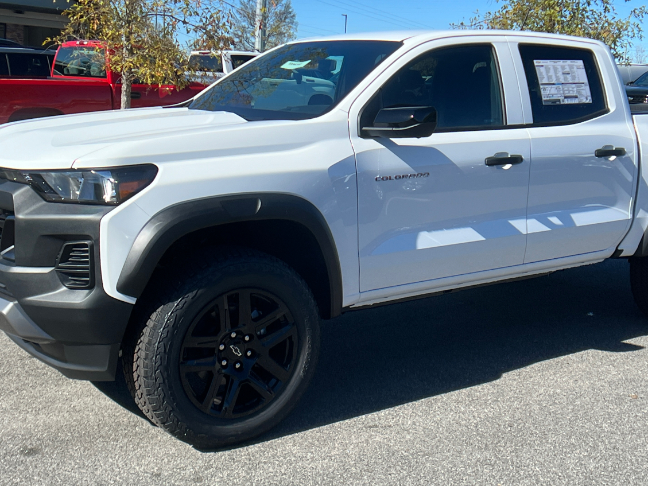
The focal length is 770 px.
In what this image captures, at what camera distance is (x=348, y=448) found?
348 cm

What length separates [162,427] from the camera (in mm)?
3325

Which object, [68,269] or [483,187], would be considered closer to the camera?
[68,269]

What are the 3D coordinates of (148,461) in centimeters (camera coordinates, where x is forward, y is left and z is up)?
(334, 75, -93)

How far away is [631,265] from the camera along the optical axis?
520 cm

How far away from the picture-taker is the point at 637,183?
471 cm

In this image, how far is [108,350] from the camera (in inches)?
125

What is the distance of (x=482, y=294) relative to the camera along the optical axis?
5986 mm

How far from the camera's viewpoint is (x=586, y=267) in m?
6.80

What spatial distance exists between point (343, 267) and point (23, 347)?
1.46 metres

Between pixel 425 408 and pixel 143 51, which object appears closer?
pixel 425 408

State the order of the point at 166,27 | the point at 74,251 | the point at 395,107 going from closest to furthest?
1. the point at 74,251
2. the point at 395,107
3. the point at 166,27

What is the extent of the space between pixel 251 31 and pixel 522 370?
10.8 m

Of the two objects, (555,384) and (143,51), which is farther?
(143,51)

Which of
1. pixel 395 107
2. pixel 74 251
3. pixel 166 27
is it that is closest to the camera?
pixel 74 251

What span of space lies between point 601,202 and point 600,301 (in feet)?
4.98

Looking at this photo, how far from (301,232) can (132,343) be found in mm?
893

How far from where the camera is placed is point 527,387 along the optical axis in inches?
165

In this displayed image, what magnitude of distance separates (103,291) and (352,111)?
1.43 meters

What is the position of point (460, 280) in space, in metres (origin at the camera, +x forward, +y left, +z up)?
(4.10, -0.73, -0.20)

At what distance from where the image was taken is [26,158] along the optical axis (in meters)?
3.20

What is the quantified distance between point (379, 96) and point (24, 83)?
7.04 m

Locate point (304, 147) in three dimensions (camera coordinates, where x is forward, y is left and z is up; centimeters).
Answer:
(351, 9, 44)
